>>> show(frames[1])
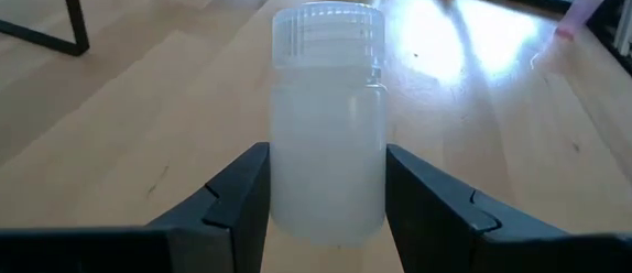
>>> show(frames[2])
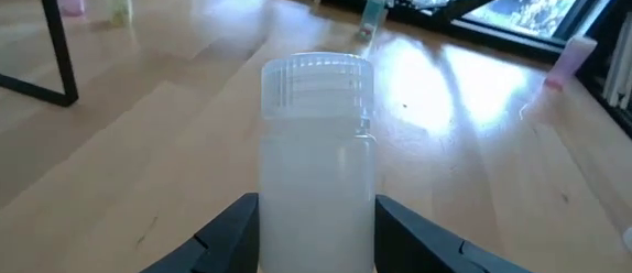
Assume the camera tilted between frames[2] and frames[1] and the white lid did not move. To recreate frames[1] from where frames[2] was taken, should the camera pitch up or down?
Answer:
down
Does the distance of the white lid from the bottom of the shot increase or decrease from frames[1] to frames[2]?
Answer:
decrease
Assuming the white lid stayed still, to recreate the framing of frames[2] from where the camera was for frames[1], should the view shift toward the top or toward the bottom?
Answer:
toward the top
